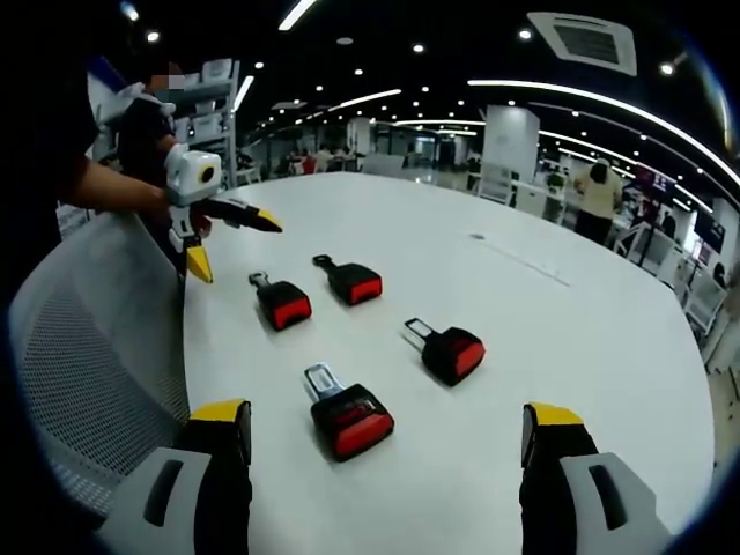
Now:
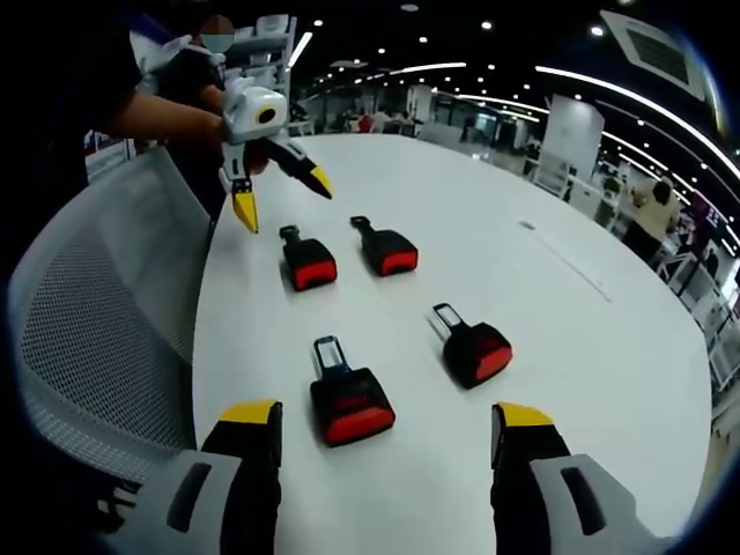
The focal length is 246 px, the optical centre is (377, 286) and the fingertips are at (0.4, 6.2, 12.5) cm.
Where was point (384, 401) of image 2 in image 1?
[381, 408]
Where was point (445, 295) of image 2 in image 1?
[413, 311]
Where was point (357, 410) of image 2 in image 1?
[357, 421]
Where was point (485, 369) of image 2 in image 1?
[463, 366]
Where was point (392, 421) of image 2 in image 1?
[392, 425]
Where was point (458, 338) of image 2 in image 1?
[432, 345]
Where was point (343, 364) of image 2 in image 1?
[335, 386]
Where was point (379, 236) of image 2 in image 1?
[343, 270]
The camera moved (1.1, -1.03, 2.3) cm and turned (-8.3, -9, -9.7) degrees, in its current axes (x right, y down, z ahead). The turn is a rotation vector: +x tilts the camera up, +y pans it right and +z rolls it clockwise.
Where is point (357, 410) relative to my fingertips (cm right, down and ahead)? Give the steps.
In image 1: (357, 421)
Lens distortion: large, but it has little effect on this depth
Corrected for the turn = (357, 421) rotated by (8.3, 9, 9.7) degrees = (378, 375)
Disparity in y = 375 - 410 = -35 px
Pixels from centre = 375 - 286 = 89 px
Depth = (focal length * move down - pixels from centre * move ahead) / disparity = (246 * (-1.03) - 89 * 2.3) / (-35) = (-253.38 - 204.7) / (-35) = -458.08 / (-35) = 13.1 cm
Right of the camera ≈ -1.2 cm
Down from the camera ≈ 7.3 cm
Offset = (right, down, depth) - fingertips = (-1.2, 7.3, 13.1) - (0.4, 6.2, 12.5) = (-1.6, 1.1, 0.6) cm
Between the fingers? maybe
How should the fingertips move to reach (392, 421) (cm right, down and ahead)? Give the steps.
In image 1: (392, 425)
Lens distortion: large, but it has little effect on this depth
Corrected for the turn = (392, 425) rotated by (8.3, 9, 9.7) degrees = (409, 387)
Disparity in y = 387 - 421 = -34 px
Pixels from centre = 387 - 286 = 101 px
Depth = (focal length * move down - pixels from centre * move ahead) / disparity = (246 * (-1.03) - 101 * 2.3) / (-34) = (-253.38 - 232.3) / (-34) = -485.68 / (-34) = 14.3 cm
Right of the camera ≈ 1.0 cm
Down from the camera ≈ 8.8 cm
Offset = (right, down, depth) - fingertips = (1.0, 8.8, 14.3) - (0.4, 6.2, 12.5) = (0.6, 2.6, 1.8) cm
Between the fingers? no
